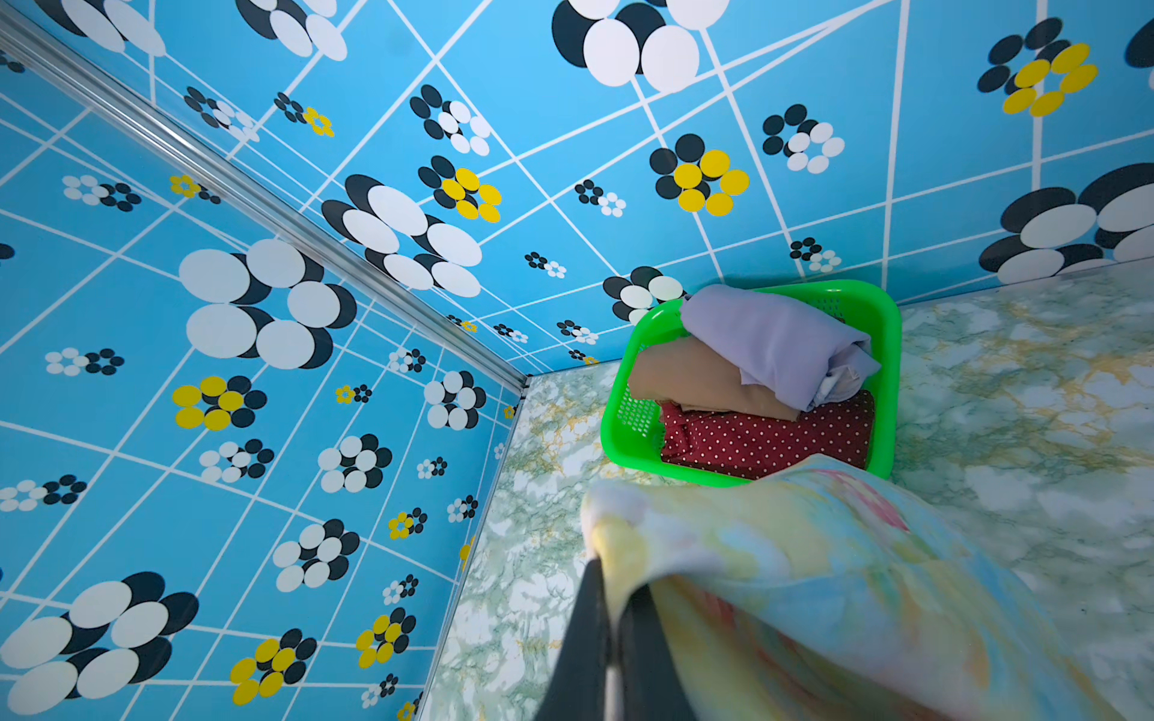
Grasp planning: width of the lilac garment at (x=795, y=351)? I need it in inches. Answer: Approx. 4.0 in
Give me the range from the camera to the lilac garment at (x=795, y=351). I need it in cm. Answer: Approx. 43.9 cm
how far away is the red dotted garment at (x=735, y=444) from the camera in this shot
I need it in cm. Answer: Approx. 49.7 cm
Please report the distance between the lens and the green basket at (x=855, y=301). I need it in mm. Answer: Approx. 491 mm
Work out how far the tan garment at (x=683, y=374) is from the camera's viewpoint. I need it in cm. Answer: Approx. 56.0 cm
